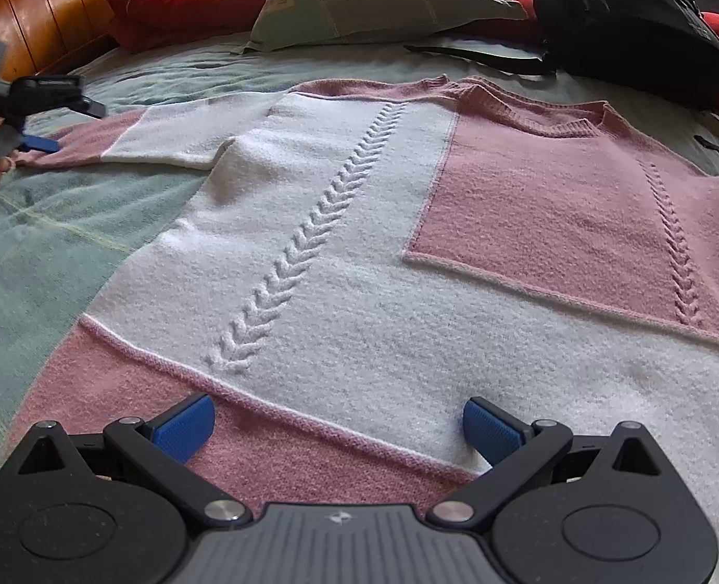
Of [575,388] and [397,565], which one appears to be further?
[575,388]

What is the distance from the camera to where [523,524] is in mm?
49

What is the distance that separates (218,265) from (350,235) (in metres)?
0.074

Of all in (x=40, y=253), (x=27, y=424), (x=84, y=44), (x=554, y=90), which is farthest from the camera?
(x=84, y=44)

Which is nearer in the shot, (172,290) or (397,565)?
(397,565)

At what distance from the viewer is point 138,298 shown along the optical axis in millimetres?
186

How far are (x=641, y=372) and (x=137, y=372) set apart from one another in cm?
24.3

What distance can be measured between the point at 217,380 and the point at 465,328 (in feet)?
0.367

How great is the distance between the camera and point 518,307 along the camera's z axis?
176mm

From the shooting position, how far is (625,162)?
0.831 feet

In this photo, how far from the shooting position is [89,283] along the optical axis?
0.669 feet

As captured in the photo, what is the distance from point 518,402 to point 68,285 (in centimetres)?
27.0

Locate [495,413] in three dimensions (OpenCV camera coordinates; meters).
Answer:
(0.043, 0.037, 0.111)

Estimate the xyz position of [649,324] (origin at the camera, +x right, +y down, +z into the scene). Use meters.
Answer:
(0.156, 0.015, 0.164)

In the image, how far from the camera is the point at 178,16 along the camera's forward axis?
644mm

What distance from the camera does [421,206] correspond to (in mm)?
223

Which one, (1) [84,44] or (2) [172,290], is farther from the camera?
(1) [84,44]

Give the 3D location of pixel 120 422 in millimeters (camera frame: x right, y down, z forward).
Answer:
(-58, 32, 78)

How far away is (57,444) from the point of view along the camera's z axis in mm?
61

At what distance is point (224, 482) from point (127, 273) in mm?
135

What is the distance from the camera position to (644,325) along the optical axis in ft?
0.539

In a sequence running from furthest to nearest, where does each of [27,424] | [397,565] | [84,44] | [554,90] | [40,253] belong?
[84,44] → [554,90] → [40,253] → [27,424] → [397,565]

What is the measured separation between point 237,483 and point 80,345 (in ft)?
0.392
